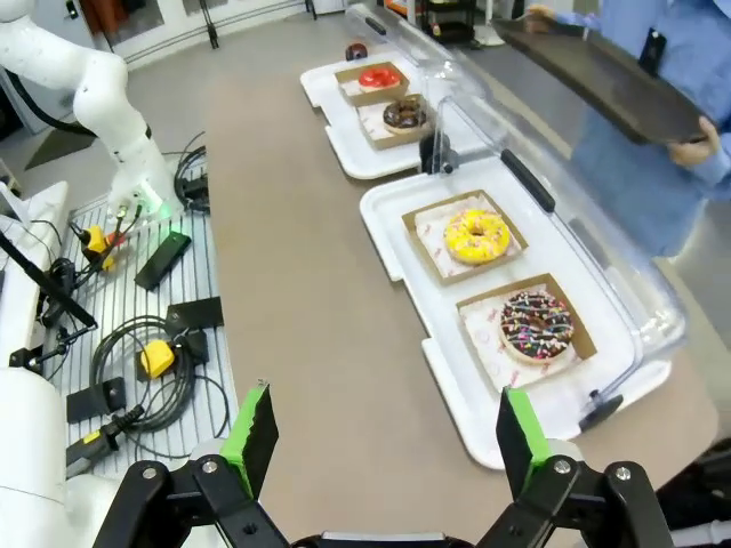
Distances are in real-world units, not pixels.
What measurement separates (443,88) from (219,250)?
1.425 feet

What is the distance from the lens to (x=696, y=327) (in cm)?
143.3

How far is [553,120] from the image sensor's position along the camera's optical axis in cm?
229.8

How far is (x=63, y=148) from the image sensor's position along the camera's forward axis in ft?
8.952

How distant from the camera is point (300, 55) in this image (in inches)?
115.63

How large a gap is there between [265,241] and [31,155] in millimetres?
3882

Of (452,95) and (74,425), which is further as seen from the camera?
(74,425)

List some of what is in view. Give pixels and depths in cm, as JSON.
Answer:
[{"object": "sprinkled chocolate donut", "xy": [535, 323], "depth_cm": 48.7}, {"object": "yellow glazed donut", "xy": [476, 236], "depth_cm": 56.3}]

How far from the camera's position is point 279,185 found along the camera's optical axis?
28.19 inches

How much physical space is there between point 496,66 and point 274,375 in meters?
3.071

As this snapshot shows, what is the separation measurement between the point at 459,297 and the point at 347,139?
396 mm

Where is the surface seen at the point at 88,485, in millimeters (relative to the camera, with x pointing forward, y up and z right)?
(341, -224, -312)

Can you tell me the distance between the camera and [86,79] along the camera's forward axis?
626mm

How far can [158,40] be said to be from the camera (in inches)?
129.83

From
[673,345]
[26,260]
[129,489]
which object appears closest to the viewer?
[129,489]

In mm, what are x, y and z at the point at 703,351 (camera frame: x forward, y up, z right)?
(1364, -294, 1433)

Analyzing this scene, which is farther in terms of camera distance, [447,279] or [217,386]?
[217,386]

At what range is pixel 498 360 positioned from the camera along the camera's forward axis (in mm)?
493
